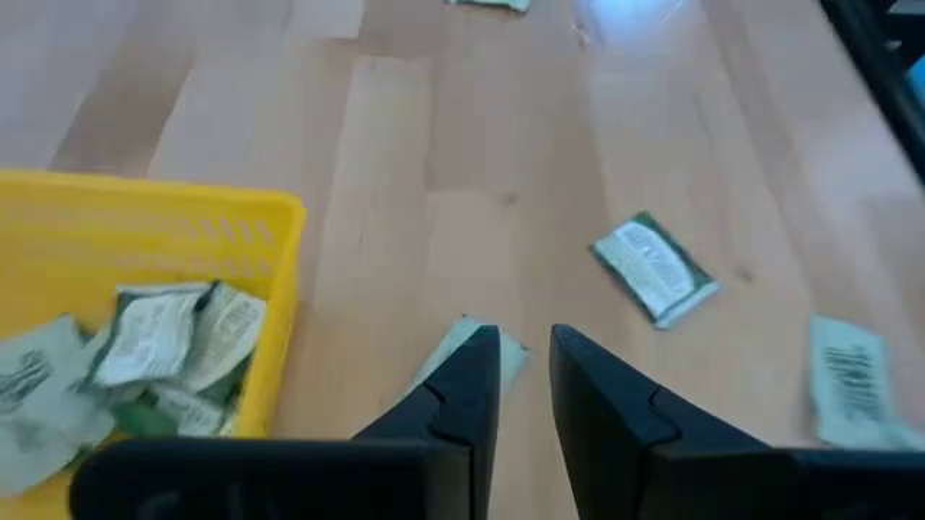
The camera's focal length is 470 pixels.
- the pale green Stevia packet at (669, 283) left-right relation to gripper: right
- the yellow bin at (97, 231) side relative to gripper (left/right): left
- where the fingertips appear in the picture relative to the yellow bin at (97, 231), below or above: below
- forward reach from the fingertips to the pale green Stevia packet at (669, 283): 4.2 inches
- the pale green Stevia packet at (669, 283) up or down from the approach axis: down
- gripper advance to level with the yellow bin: 3.0 inches
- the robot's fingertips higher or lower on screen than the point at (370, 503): higher
